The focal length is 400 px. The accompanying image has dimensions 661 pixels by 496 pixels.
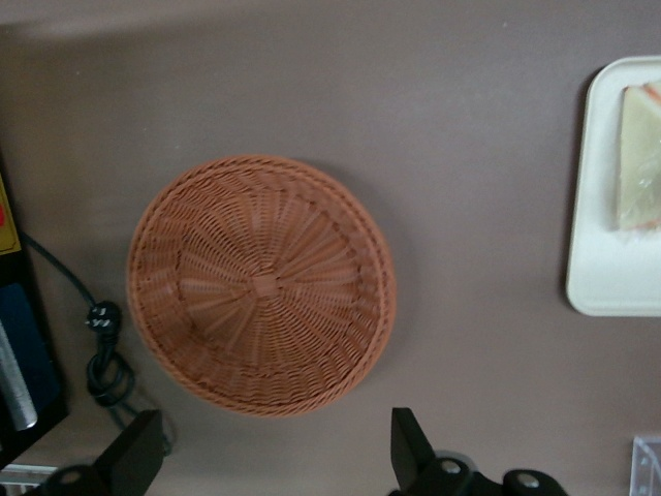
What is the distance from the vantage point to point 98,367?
1.674ft

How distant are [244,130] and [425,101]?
199mm

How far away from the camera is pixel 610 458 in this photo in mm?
495

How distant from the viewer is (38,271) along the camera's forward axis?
0.507 metres

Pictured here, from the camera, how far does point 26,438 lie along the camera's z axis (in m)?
0.460

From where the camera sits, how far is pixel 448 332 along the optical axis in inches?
18.81

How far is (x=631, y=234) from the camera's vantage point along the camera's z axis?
0.432m

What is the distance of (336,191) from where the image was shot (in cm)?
39.9

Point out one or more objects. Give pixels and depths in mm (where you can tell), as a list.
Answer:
- black power cord [104,357]
- tray [608,279]: 445 mm

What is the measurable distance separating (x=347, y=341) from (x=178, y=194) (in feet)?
0.804

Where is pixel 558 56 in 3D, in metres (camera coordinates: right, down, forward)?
(0.228, -0.200, 0.404)

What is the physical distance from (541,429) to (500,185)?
308 mm

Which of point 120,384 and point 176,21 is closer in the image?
point 176,21

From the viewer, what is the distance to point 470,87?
0.417 m

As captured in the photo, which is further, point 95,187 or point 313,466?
point 313,466

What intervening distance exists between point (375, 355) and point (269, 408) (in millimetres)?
140

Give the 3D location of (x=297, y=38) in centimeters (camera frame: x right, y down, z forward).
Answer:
(-3.7, -22.6, 42.1)

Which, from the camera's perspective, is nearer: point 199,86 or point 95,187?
point 199,86
